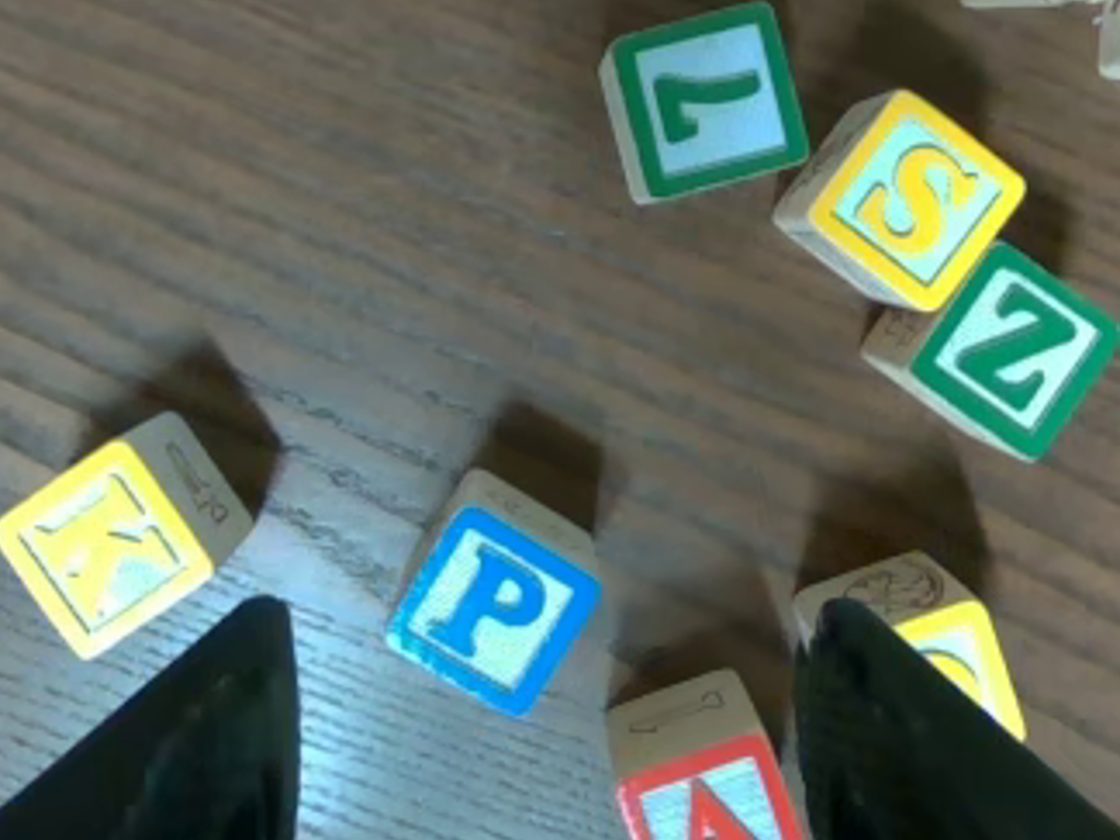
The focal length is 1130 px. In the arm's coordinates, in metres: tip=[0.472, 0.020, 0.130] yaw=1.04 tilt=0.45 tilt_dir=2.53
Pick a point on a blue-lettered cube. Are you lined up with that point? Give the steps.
Blue-lettered cube: pixel (506, 579)
Going straight down, the gripper lands at: (510, 426)
Error right in the picture ≈ -0.001 m
Error up in the picture ≈ -0.024 m
Picture right, in the arm's axes = (cos(yaw), sin(yaw)) = (cos(1.04), sin(1.04)) = (0.506, 0.862)
Picture up, in the arm's axes = (-sin(yaw), cos(yaw)) = (-0.862, 0.506)
Move = error right × picture right + error up × picture up = -0.001 × (0.506, 0.862) + (-0.024) × (-0.862, 0.506) = (0.020, -0.013) m
Goal = tip + move = (0.472, 0.020) + (0.020, -0.013) = (0.492, 0.007) m
Length of the move = √(0.020² + (-0.013)²) = 0.024 m
Lined up (within 0.02 m)? 0.024 ≥ 0.02, so no
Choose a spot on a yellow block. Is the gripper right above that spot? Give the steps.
Yellow block: pixel (921, 198)
Going straight down, the gripper lands at: (510, 426)
Error right in the picture ≈ 0.072 m
Error up in the picture ≈ 0.046 m
Picture right, in the arm's axes = (cos(yaw), sin(yaw)) = (cos(1.04), sin(1.04)) = (0.506, 0.862)
Picture up, in the arm's axes = (-sin(yaw), cos(yaw)) = (-0.862, 0.506)
Move = error right × picture right + error up × picture up = 0.072 × (0.506, 0.862) + 0.046 × (-0.862, 0.506) = (-0.003, 0.085) m
Goal = tip + move = (0.472, 0.020) + (-0.003, 0.085) = (0.469, 0.105) m
Length of the move = √((-0.003)² + 0.085²) = 0.085 m
Lined up (within 0.02 m)? 0.085 ≥ 0.02, so no
